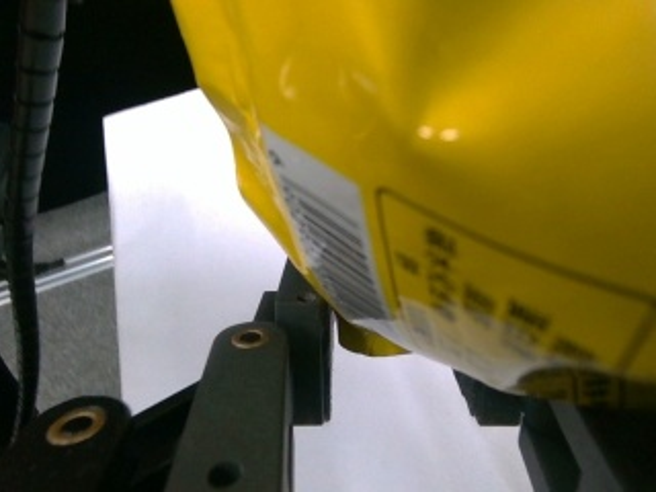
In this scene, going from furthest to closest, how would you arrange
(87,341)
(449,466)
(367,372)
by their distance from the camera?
(87,341), (367,372), (449,466)

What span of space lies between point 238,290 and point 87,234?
1.173 meters

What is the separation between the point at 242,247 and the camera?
0.255 meters

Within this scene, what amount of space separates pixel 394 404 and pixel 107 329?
3.421ft

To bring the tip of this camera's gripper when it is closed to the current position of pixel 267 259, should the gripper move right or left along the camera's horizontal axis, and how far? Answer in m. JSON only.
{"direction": "left", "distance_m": 0.048}

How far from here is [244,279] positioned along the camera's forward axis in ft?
0.784

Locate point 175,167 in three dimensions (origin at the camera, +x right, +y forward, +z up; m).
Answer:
(-0.105, 0.315, 0.055)

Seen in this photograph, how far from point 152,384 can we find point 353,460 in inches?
3.87

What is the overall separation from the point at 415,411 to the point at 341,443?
32 millimetres

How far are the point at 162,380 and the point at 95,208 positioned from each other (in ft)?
4.093

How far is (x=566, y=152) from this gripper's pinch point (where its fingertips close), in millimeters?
76

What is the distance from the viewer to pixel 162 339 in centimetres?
22.2

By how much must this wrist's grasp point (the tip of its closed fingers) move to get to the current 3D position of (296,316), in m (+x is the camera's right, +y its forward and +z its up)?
(-0.021, -0.030, -0.006)

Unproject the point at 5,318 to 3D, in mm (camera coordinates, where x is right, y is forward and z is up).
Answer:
(-783, 1120, -177)

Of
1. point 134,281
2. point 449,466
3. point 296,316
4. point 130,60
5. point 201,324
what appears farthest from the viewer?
point 130,60

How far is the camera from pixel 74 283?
1175 millimetres

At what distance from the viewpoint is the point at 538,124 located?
0.125 feet

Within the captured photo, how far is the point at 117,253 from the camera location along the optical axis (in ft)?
0.881

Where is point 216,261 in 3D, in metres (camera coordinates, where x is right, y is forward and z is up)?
(-0.061, 0.251, -0.008)

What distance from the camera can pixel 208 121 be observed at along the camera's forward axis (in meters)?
0.346

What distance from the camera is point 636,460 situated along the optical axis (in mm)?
52

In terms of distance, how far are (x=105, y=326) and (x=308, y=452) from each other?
103.5 cm

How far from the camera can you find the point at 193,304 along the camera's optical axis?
0.234 m

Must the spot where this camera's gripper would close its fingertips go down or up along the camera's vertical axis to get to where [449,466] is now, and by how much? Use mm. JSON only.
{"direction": "down", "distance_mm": 75}

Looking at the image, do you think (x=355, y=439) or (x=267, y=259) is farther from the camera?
(x=267, y=259)

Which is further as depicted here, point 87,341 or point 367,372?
point 87,341

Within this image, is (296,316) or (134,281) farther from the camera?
(134,281)
